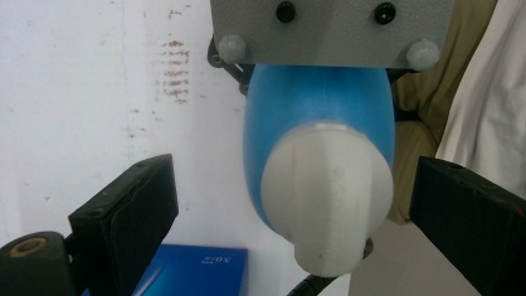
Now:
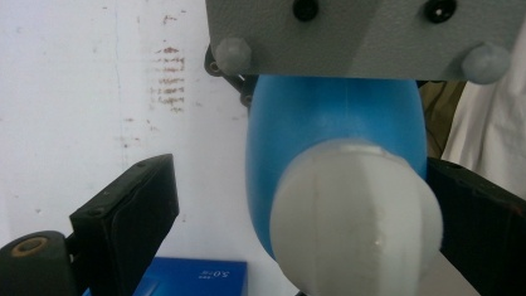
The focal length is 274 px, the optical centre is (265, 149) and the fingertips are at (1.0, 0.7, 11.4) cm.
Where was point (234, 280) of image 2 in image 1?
[235, 265]
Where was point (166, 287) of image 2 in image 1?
[170, 272]
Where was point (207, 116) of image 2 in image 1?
[210, 107]
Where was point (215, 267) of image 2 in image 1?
[217, 253]
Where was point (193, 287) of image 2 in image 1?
[195, 273]
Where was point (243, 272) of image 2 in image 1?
[244, 259]
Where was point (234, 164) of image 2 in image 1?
[236, 154]
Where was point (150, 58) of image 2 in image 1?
[156, 51]
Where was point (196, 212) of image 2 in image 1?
[199, 200]
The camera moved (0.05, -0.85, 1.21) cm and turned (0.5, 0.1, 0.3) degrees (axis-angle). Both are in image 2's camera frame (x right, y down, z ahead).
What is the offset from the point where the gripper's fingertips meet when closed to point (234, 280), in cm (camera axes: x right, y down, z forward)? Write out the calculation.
Same point in image 1: (235, 265)
Lens distortion: small
Corrected for the turn = (235, 265) rotated by (-0.5, -0.1, -0.3) degrees = (235, 268)
Shift in y = 268 − 280 = -12 px
Pixels from centre = 268 − 149 = 119 px
Depth = (focal length × move down − pixels from centre × move ahead) / shift = (274 × (-0.85) − 119 × 1.21) / (-12) = (-232.9 − 143.99) / (-12) = -376.89 / (-12) = 31.4 cm
Right of the camera = (x − centre x) × depth / focal length = (234 − 265) × 31.4 / 274 = -3.6 cm
Down from the camera = (y − centre y) × depth / focal length = (280 − 149) × 31.4 / 274 = 15.0 cm
From the fingertips = (right, down, depth) − fingertips = (-3.6, 15.0, 31.4) − (1.0, 0.7, 11.4) = (-4.6, 14.3, 20.0) cm
Between the fingers? no
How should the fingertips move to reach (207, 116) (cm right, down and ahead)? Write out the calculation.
Same point in image 1: (210, 107)
Lens distortion: small
Corrected for the turn = (210, 107) rotated by (-0.5, -0.1, -0.3) degrees = (209, 110)
Shift in y = 110 − 116 = -6 px, too small to triangulate
Estimated depth ≈ 31.7 cm
Right of the camera = (x − centre x) × depth / focal length = (207 − 265) × 31.7 / 274 = -6.7 cm
Down from the camera = (y − centre y) × depth / focal length = (116 − 149) × 31.7 / 274 = -3.8 cm
From the fingertips = (right, down, depth) − fingertips = (-6.7, -3.8, 31.7) − (1.0, 0.7, 11.4) = (-7.7, -4.5, 20.3) cm
Between the fingers? no
